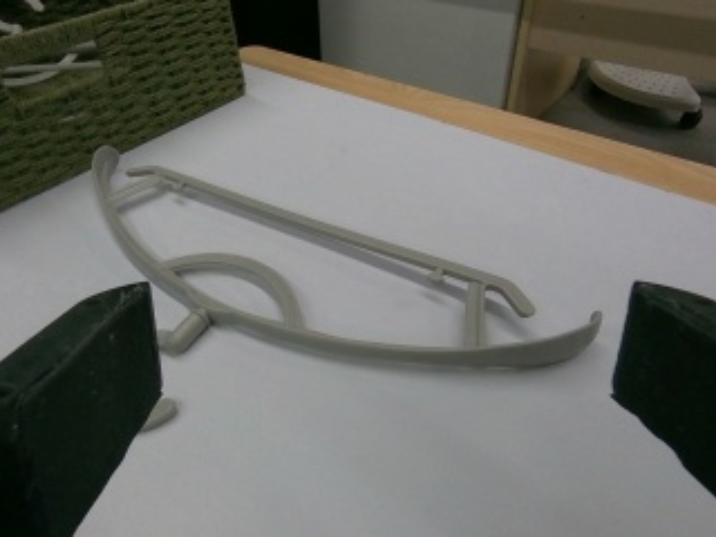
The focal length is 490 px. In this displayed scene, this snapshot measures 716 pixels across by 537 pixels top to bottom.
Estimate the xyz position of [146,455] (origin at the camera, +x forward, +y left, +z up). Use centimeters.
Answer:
(23.6, 10.4, -9.2)

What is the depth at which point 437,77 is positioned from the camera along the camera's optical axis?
1594 mm

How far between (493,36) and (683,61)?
0.484 meters

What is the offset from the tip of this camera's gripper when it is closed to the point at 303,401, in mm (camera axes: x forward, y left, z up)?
(143, 34, -64)

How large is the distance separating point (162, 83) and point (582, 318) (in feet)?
1.384

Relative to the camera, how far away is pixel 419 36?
5.093 feet

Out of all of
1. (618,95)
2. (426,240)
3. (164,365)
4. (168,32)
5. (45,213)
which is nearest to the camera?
(164,365)

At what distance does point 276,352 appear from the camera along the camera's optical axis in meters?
0.279

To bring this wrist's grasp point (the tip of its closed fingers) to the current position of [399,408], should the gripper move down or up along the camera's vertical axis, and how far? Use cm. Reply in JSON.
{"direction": "down", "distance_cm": 6.5}

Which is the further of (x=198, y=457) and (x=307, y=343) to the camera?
(x=307, y=343)

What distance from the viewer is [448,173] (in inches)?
16.12

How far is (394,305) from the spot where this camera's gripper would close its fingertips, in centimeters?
19.3

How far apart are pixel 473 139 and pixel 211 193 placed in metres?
0.238

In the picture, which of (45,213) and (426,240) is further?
(45,213)

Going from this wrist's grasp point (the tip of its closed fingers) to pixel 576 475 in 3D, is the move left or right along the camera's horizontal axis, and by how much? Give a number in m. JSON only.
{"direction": "right", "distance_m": 0.094}

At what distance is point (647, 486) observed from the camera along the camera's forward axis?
8.56 inches

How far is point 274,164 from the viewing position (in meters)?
0.432

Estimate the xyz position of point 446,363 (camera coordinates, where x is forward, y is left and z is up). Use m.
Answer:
(0.267, -0.048, -0.052)

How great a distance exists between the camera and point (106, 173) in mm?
424

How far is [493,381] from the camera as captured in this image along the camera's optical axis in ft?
0.854

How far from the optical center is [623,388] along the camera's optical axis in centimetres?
9.0

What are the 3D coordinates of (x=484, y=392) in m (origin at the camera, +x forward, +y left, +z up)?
(0.255, -0.066, -0.065)

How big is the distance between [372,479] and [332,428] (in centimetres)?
3.3

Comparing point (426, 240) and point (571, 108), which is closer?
point (426, 240)

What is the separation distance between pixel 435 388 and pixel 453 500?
5.8 centimetres

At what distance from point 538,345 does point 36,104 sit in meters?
0.416

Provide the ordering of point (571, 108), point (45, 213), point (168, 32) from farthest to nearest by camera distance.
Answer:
point (571, 108) > point (168, 32) > point (45, 213)
